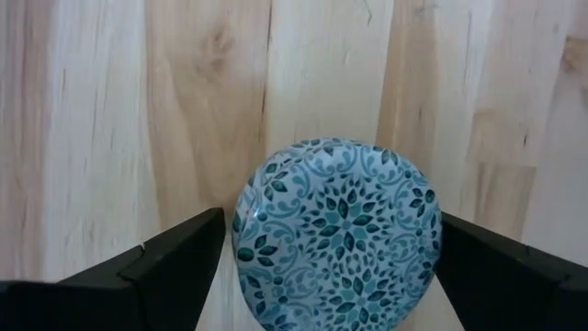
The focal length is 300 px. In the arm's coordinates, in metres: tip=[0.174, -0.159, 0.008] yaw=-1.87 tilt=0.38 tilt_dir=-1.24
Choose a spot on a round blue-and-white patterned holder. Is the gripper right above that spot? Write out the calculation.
Round blue-and-white patterned holder: pixel (338, 241)
Spot straight below the gripper: (324, 220)
Gap right in the image ≈ -0.008 m (measured in the arm's xy plane; from this camera angle, the point appears right of the landing spot)
Gap up in the image ≈ 0.003 m
Image right, in the arm's axes = (cos(yaw), sin(yaw)) = (cos(-1.87), sin(-1.87)) = (-0.295, -0.956)
Image up, in the arm's axes = (-sin(yaw), cos(yaw)) = (0.956, -0.295)
Move = gap right × image right + gap up × image up = -0.008 × (-0.295, -0.956) + 0.003 × (0.956, -0.295) = (0.005, 0.007) m
Target = tip + move = (0.174, -0.159) + (0.005, 0.007) = (0.179, -0.152) m
Length of the move = √(0.005² + 0.007²) = 0.009 m
Lined up (within 0.02 m)? 0.009 < 0.02, so yes
